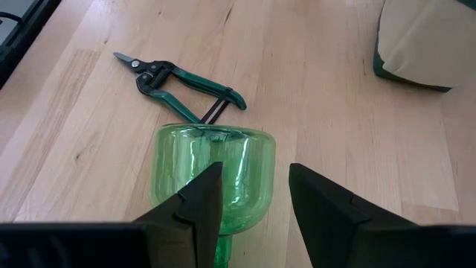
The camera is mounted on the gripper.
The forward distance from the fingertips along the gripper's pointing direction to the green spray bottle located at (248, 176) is 2.0 centimetres.
